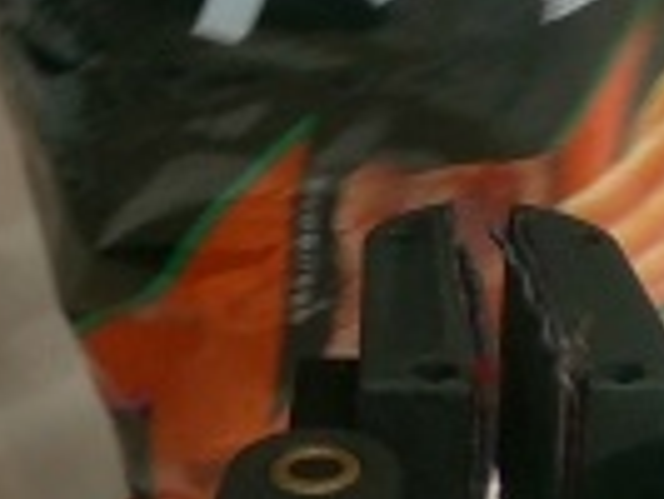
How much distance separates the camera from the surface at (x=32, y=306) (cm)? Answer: Approx. 21.1 cm
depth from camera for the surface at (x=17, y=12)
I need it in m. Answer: Approx. 0.100 m
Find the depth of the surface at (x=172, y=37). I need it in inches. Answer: Approx. 4.0 in
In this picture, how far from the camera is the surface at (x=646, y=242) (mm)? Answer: Approx. 150 mm
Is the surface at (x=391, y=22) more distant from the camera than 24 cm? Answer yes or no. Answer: No
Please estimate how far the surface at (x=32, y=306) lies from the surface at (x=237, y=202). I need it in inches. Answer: Approx. 4.2 in
